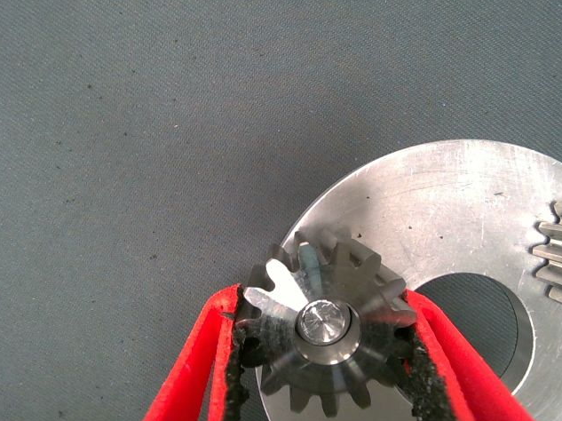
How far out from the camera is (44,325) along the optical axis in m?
0.121

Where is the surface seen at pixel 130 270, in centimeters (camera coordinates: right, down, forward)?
(-5.2, 2.1, 12.1)

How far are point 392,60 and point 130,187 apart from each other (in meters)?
0.099

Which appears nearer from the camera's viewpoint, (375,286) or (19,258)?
(375,286)

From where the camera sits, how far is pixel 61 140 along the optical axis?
4.58 inches

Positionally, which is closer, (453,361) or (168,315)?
(453,361)

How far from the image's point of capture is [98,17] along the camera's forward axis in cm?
11.4

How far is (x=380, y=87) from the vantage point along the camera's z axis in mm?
118

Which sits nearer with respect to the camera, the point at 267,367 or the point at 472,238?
the point at 267,367

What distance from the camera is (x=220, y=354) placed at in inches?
2.87

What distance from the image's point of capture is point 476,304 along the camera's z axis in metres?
0.122

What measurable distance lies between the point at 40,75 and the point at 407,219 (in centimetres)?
12.8

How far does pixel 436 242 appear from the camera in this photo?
4.38 inches

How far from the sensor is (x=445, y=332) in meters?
0.078

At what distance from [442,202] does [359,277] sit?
0.159 feet

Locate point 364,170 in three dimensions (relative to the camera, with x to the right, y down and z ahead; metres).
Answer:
(0.025, -0.012, 0.105)

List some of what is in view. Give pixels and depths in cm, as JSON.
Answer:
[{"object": "plate", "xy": [440, 202], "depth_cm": 10.9}, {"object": "smaller gear", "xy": [325, 338], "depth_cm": 7.7}]

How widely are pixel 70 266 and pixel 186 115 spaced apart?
0.066m
